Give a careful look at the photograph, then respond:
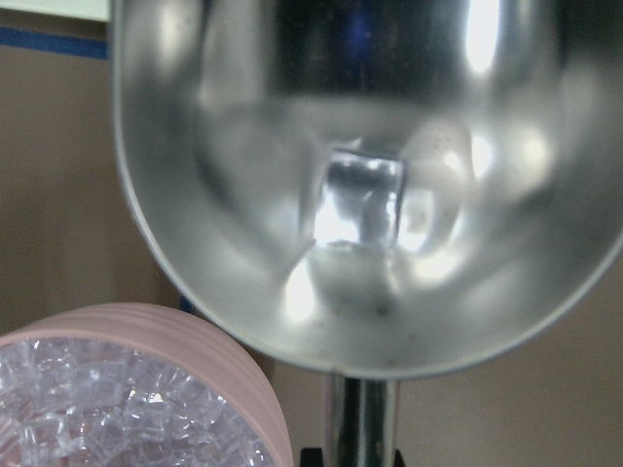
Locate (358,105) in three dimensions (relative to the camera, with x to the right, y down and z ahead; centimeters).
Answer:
(1.2, -3.4, 11.9)

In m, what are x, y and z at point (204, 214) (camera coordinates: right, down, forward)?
(-0.027, -0.004, 0.111)

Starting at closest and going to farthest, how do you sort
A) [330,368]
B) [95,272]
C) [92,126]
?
[330,368], [92,126], [95,272]

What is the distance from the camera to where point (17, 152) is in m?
0.277

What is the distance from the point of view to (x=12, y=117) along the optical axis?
27.0 centimetres

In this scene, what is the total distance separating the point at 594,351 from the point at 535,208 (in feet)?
0.760

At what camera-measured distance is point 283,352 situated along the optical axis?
10.0cm

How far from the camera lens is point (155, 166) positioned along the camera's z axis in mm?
106

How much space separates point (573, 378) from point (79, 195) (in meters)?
0.337

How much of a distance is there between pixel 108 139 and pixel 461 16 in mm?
222

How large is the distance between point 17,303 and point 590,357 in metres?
0.384

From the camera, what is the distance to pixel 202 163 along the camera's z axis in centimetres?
11.3

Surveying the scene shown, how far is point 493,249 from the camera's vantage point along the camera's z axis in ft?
0.356

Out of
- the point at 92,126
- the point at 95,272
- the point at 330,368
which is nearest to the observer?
the point at 330,368

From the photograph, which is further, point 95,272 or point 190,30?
point 95,272

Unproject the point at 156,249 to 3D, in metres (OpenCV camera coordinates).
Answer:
(-0.035, 0.004, 0.101)

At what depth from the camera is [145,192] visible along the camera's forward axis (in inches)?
4.05

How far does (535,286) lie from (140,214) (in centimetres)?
9.0

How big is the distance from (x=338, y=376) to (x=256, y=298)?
2.6 centimetres

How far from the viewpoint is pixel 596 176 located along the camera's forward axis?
102mm

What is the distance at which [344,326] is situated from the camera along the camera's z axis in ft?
0.343

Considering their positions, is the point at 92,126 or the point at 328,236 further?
the point at 92,126
